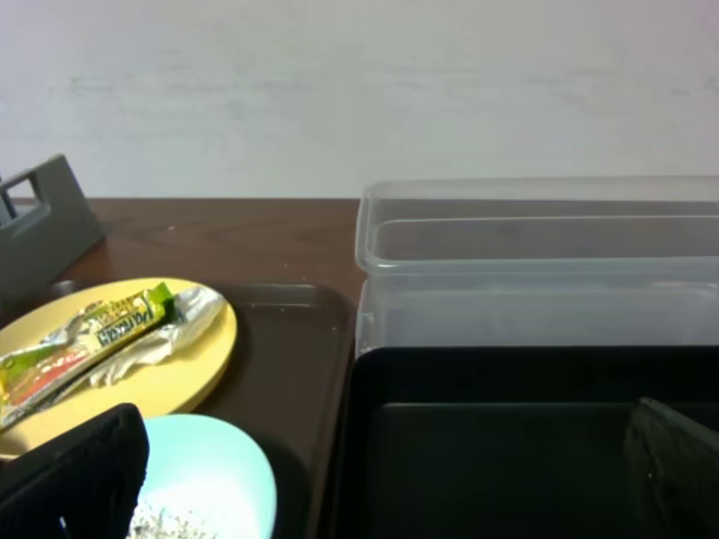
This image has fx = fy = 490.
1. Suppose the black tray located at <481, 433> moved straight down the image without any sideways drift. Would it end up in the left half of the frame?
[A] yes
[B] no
B
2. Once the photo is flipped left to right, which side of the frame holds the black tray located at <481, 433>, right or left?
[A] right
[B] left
B
